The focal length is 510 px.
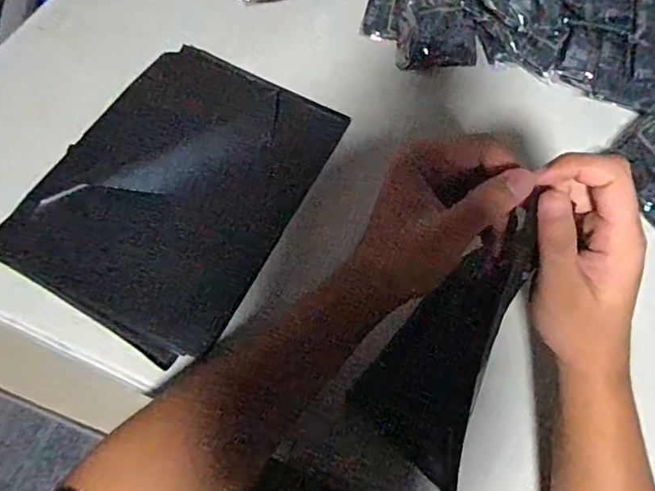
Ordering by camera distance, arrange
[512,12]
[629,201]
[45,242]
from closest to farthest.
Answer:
[629,201] < [45,242] < [512,12]

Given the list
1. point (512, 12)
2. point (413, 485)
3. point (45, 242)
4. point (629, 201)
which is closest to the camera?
point (629, 201)

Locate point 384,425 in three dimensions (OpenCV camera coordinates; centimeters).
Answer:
(4.6, 13.9, 41.5)

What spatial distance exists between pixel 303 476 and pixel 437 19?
455 mm

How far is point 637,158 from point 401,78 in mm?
252

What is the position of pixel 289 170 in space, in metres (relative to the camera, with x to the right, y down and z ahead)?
(-0.035, -0.072, 0.483)

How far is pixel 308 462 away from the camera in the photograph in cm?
40.8

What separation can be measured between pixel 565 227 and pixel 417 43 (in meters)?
0.33

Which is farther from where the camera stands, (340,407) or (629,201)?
(340,407)

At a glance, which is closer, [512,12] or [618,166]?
[618,166]

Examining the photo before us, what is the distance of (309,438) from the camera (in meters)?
0.41

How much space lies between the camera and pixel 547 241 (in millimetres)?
269

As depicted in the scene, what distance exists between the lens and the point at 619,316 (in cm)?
28.4

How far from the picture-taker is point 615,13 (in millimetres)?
473

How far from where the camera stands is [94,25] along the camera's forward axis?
633 millimetres

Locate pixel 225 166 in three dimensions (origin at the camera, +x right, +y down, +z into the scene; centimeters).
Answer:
(-9.3, -7.4, 47.5)

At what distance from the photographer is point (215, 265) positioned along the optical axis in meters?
0.46

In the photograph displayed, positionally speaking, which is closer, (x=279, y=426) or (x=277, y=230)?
(x=279, y=426)

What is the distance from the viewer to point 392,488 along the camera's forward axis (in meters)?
0.41

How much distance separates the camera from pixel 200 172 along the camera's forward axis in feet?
1.55

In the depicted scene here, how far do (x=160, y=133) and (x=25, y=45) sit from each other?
9.43 inches

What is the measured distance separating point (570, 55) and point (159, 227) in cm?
44.6

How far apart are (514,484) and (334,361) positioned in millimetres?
162
